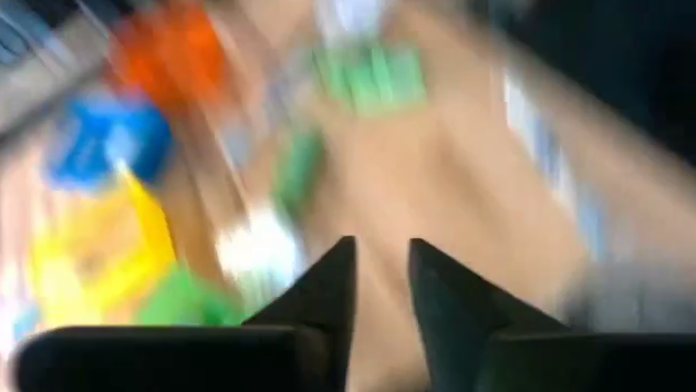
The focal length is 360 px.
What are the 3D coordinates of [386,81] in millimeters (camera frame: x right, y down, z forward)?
(41, -120, 377)

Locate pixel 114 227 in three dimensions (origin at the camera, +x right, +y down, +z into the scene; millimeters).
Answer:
(-271, 37, 413)

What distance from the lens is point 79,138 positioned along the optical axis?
1.647 feet

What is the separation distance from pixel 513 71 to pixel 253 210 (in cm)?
30.5

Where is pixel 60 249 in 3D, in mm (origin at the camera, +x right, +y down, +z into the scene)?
(-338, 63, 417)

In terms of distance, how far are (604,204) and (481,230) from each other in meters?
0.10

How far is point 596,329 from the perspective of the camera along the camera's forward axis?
9.65 inches

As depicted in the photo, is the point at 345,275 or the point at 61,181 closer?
the point at 345,275

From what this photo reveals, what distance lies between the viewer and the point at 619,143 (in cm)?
29.5

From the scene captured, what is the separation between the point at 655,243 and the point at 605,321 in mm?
72

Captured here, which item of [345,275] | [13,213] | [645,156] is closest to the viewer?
[345,275]

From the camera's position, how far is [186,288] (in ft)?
1.20

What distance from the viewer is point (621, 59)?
32.4cm

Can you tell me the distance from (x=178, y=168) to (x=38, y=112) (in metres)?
0.41

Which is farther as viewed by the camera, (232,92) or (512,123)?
(232,92)

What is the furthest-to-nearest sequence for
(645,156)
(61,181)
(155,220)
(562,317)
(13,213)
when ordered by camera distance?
(13,213) > (61,181) > (155,220) > (645,156) > (562,317)

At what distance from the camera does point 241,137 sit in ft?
1.47

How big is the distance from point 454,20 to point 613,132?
0.21 m

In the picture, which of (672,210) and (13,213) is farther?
(13,213)

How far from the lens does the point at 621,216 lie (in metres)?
0.27

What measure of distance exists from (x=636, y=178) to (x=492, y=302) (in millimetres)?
296

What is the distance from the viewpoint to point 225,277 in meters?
0.37

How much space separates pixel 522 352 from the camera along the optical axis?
4.7 centimetres
